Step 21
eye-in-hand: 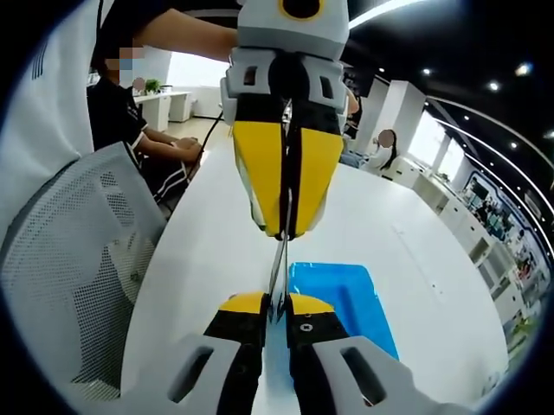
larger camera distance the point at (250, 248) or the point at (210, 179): the point at (210, 179)
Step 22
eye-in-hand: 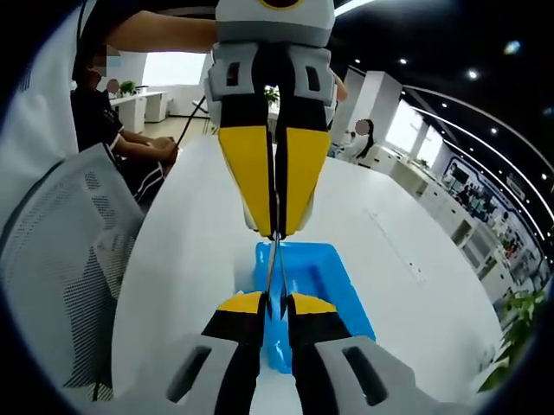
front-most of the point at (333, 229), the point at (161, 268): the point at (161, 268)
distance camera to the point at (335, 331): 6.3 cm
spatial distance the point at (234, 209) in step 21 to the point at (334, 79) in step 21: 30.2 cm
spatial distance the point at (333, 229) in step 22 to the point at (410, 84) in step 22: 476.3 cm
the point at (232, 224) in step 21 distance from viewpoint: 32.0 cm
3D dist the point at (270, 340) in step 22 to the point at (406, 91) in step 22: 559.3 cm
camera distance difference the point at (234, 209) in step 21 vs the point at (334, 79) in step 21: 26.2 cm
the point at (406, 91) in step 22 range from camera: 314.7 cm
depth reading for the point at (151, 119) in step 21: 239.3 cm
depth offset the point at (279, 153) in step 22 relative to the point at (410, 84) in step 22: -254.1 cm
